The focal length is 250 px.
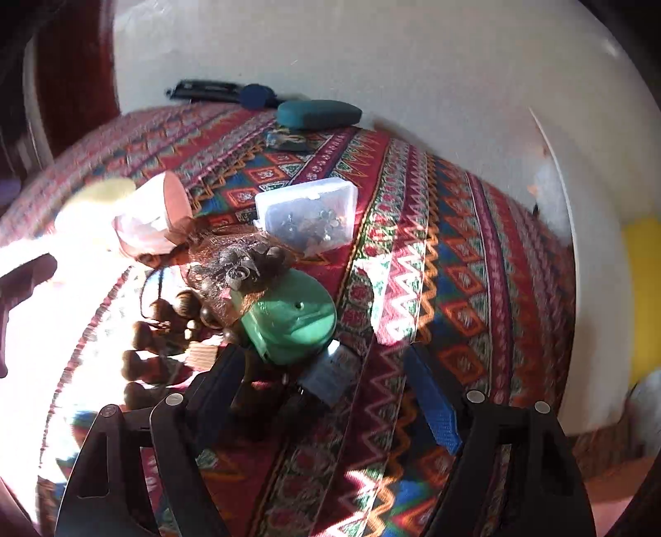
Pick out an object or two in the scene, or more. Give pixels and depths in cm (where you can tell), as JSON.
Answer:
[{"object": "green case", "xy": [289, 326], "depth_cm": 12.0}, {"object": "clear plastic box", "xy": [308, 213]}]

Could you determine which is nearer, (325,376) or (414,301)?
(325,376)

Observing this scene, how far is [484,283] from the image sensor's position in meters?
0.208

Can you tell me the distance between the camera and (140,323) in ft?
0.406

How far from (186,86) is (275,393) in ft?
2.065

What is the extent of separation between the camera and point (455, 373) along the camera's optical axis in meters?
0.151

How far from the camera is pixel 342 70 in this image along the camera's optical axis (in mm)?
346

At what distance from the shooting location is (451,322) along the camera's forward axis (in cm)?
17.6

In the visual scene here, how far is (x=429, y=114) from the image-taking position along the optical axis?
1.205 feet

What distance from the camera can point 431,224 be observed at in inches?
9.44

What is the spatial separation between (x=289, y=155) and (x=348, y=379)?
24.5 centimetres

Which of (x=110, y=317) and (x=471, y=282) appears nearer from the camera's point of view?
(x=110, y=317)

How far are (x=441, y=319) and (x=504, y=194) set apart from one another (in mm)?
343

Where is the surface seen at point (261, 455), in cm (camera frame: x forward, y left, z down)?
(10.7, 3.3, 9.3)

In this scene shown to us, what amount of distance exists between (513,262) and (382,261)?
18.3 cm

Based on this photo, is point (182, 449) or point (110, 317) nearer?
point (182, 449)

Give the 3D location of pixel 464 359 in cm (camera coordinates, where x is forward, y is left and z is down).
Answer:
(15.9, -10.2, 5.9)

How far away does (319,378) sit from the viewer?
0.124 metres
